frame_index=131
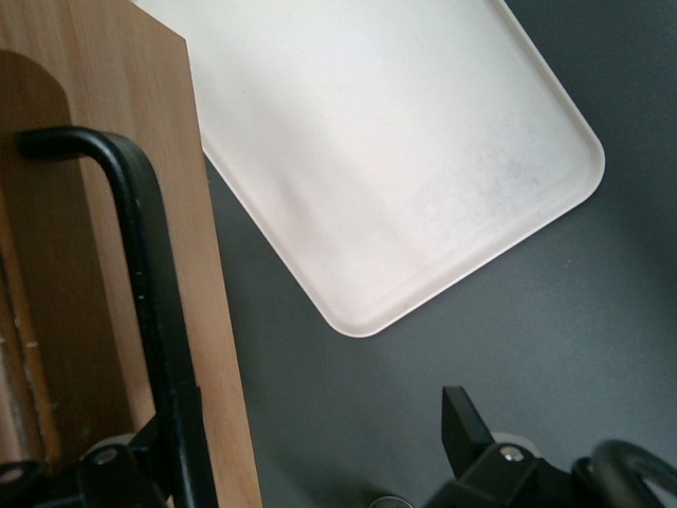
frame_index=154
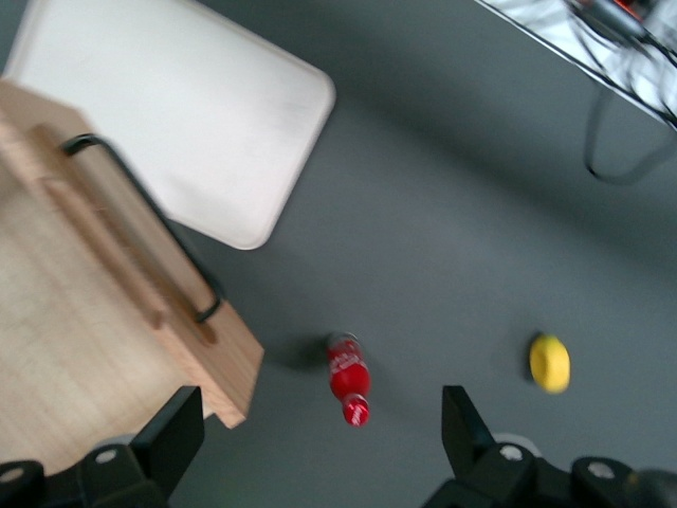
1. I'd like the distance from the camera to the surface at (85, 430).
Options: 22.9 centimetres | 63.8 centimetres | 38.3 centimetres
38.3 centimetres
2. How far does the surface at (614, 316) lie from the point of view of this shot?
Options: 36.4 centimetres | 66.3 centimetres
66.3 centimetres
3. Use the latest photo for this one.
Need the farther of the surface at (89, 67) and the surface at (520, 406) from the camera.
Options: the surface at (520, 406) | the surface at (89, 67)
the surface at (520, 406)
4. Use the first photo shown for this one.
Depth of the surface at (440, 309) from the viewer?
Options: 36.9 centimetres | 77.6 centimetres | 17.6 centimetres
36.9 centimetres
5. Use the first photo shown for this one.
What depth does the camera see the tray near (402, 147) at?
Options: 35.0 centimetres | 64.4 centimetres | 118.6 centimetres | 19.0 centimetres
35.0 centimetres
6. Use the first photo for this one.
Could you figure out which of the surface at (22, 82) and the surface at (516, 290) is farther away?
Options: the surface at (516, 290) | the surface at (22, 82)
the surface at (516, 290)
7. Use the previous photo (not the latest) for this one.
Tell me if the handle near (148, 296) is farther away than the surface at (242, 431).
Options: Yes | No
No
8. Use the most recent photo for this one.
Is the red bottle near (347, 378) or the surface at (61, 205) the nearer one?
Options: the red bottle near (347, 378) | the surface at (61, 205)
the surface at (61, 205)
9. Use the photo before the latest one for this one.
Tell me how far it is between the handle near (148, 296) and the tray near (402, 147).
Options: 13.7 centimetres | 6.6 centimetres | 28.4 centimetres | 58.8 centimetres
28.4 centimetres
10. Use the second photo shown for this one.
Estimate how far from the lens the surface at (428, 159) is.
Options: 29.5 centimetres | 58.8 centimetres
58.8 centimetres
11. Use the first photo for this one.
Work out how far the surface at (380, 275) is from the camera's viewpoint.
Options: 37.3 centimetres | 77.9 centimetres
37.3 centimetres
